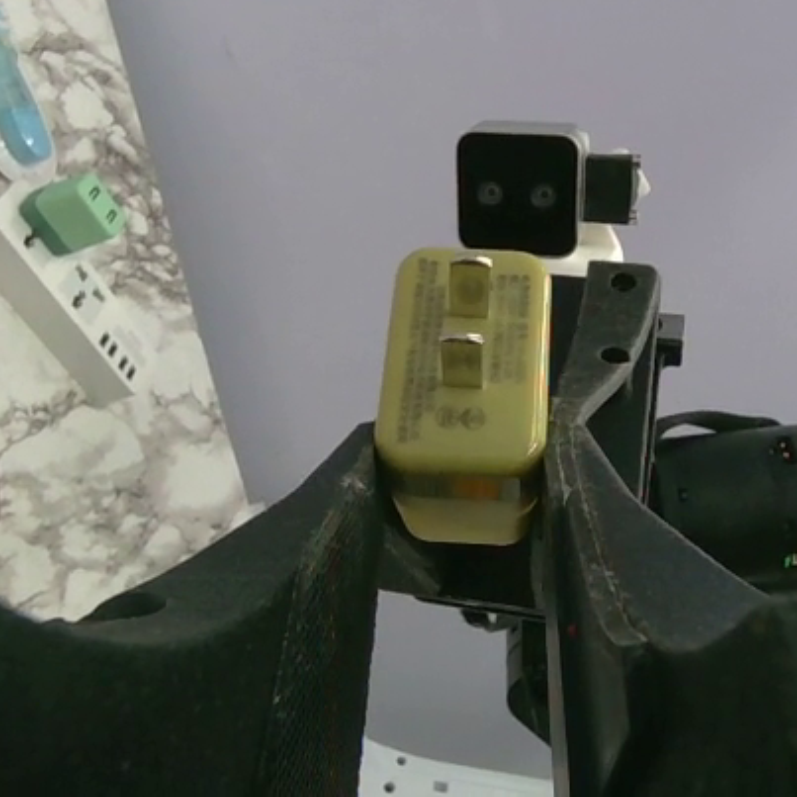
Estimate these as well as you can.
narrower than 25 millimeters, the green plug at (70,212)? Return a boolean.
False
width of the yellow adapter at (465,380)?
26 millimeters
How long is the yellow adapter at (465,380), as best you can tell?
49 millimeters
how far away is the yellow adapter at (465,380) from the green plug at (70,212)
486 millimeters
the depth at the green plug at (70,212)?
533 millimeters
